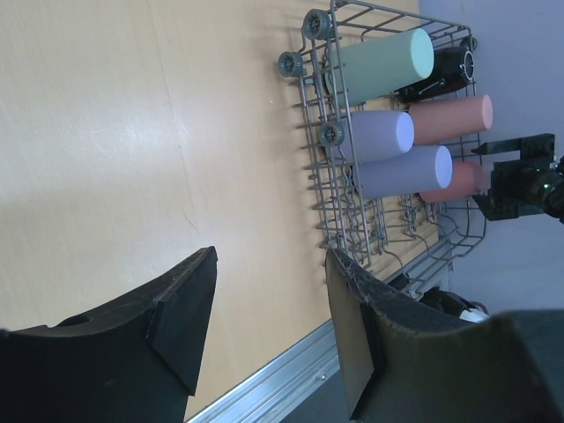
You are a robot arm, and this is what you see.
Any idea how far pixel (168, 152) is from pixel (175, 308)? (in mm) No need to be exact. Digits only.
283
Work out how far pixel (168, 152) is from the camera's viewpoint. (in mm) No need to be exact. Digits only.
351
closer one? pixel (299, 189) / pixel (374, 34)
pixel (299, 189)
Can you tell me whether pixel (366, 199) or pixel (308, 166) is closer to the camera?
pixel (308, 166)
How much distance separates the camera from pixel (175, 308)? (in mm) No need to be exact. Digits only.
98
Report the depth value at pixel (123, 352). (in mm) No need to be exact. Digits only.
67
